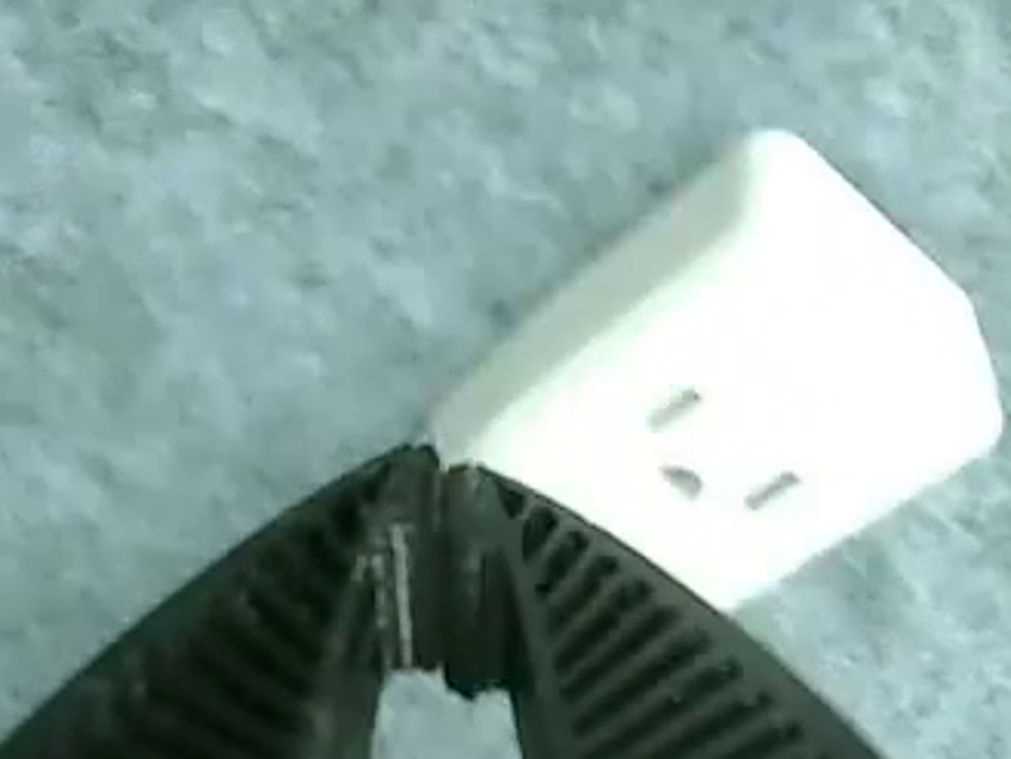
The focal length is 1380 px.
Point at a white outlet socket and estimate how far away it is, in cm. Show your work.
Location: (745, 357)
Endpoints: (602, 255), (841, 540)
Apparent size = √((841 − 602)² + (540 − 255)²) = 372 px
Real size ≈ 3.6 cm
Depth = focal length × real size ÷ apparent size = 1380 × 3.6 ÷ 372 = 13.4 cm
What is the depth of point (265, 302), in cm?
13.4
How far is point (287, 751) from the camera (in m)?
0.09
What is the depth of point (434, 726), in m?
0.15
